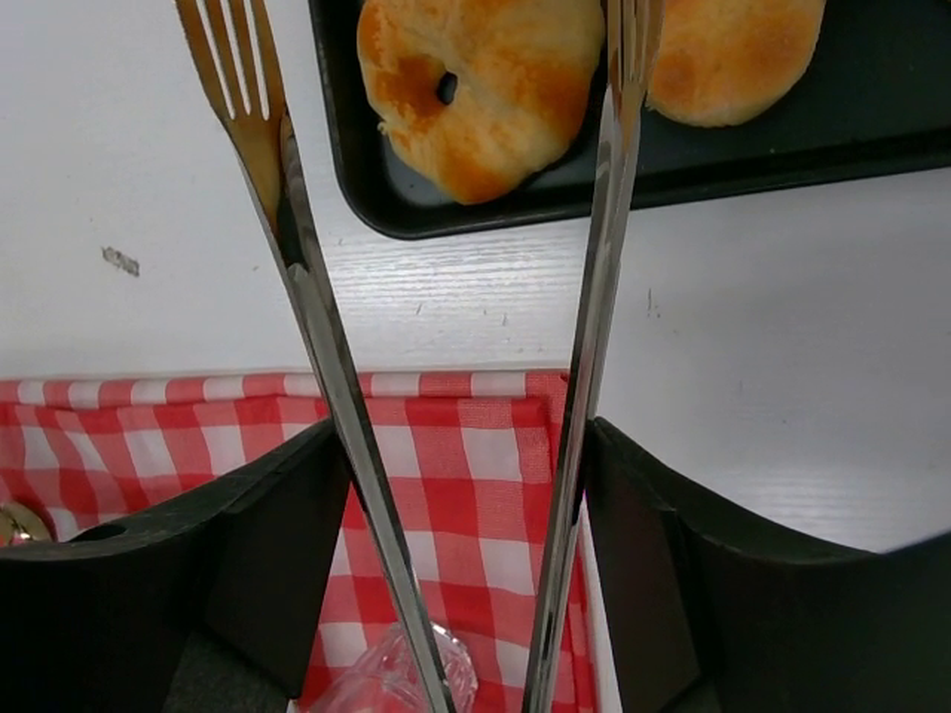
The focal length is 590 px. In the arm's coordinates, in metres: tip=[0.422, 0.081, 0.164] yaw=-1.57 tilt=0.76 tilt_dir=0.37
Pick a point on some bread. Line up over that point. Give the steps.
Bread: at (523, 58)
Where the gripper would land: (577, 343)
Offset right in the image ≈ -0.014 m
Offset up in the image ≈ 0.117 m
Image right, in the arm's axes = (cos(yaw), sin(yaw)) = (cos(-1.57), sin(-1.57)) = (0.001, -1.000)
Image up, in the arm's axes = (-sin(yaw), cos(yaw)) = (1.000, 0.001)
Move = offset right × image right + offset up × image up = -0.014 × (0.001, -1.000) + 0.117 × (1.000, 0.001) = (0.117, 0.014) m
New position = tip + move = (0.422, 0.081) + (0.117, 0.014) = (0.539, 0.095) m
Length of the move = √(0.117² + 0.014²) = 0.118 m
Lined up before the move (within 0.02 m)? 0.118 ≥ 0.02, so no
